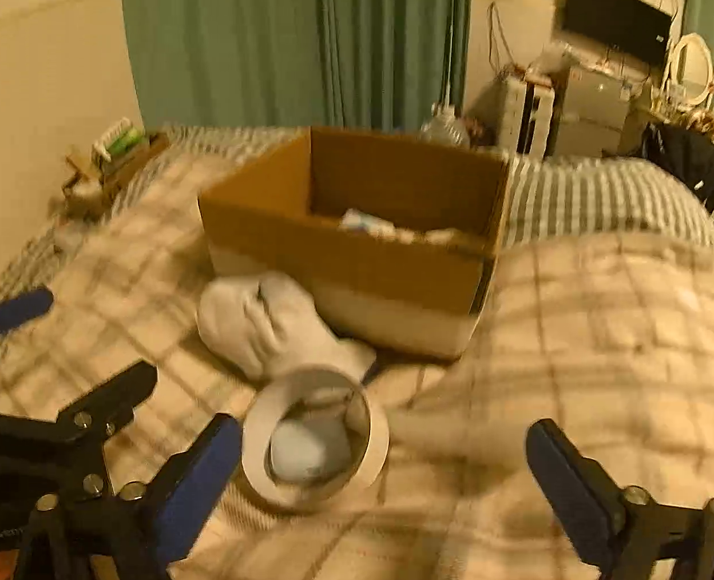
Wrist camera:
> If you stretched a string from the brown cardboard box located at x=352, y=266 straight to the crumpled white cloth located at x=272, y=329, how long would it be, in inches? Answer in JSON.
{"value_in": 2.5}
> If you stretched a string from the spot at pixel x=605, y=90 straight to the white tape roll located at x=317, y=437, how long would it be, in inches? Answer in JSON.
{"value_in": 83.3}
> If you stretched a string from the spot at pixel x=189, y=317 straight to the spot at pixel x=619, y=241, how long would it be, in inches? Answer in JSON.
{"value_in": 16.0}
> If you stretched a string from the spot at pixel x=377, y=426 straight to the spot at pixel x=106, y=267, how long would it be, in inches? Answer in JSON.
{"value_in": 11.3}
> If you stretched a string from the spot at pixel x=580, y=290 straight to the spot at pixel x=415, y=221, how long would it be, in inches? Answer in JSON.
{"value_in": 7.6}
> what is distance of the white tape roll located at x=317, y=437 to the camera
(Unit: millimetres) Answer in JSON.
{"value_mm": 199}
